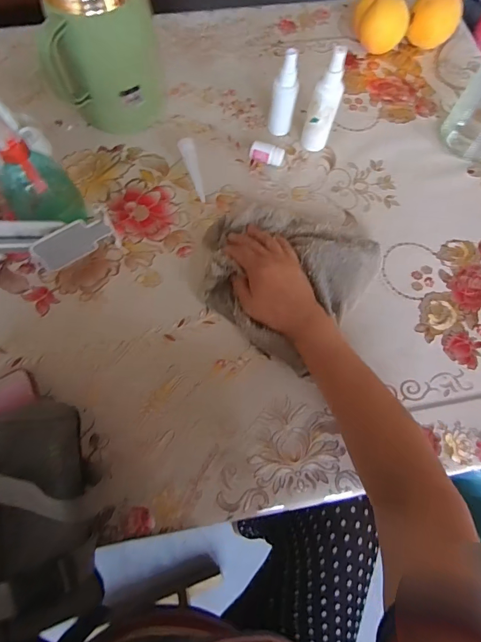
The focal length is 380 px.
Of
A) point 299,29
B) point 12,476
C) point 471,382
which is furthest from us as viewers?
point 299,29

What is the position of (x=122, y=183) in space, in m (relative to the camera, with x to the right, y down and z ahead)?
(-0.170, -0.197, 0.532)

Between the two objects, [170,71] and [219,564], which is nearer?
[170,71]

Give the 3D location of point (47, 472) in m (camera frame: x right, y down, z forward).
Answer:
(-0.173, 0.136, 0.337)

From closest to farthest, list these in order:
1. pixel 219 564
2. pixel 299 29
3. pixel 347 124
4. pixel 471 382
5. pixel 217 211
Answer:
pixel 471 382 → pixel 217 211 → pixel 347 124 → pixel 299 29 → pixel 219 564

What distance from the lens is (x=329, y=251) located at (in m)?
0.473

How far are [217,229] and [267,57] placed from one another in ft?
1.181

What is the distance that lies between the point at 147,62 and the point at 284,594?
0.705 meters

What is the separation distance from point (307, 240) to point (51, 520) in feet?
1.322

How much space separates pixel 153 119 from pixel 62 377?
0.393 meters

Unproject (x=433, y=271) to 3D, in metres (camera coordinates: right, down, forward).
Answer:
(0.256, -0.066, 0.507)

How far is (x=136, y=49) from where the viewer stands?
1.579 ft

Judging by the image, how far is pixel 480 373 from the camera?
467 millimetres

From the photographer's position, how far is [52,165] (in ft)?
1.416

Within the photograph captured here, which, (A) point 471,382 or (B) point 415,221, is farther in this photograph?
(B) point 415,221

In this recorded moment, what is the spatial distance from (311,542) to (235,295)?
1.040 feet

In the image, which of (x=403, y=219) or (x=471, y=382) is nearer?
(x=471, y=382)

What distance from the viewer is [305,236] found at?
49.5 centimetres

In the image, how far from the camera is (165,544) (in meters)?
0.827

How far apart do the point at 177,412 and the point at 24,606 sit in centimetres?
20.6

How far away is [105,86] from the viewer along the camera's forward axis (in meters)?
0.492

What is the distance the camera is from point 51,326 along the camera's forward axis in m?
0.456

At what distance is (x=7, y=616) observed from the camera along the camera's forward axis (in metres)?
0.307
